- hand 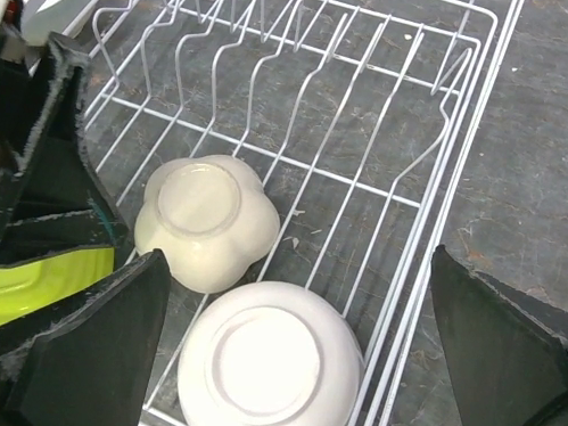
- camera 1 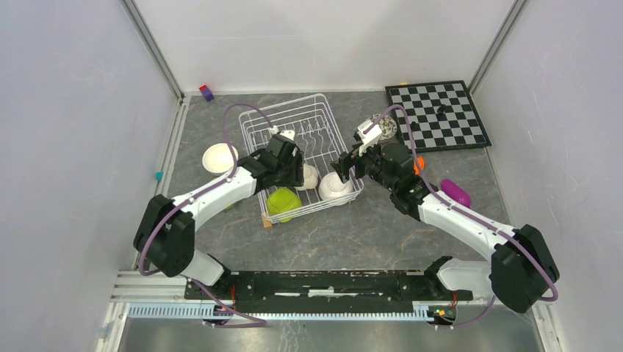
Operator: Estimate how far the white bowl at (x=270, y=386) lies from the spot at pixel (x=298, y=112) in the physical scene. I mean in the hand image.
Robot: about 24.1 cm
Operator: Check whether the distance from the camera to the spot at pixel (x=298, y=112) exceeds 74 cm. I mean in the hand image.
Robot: nope
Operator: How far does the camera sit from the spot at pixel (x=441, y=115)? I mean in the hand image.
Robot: about 40.3 cm
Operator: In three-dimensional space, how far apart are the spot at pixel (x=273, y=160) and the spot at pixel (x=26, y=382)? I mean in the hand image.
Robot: about 33.1 cm
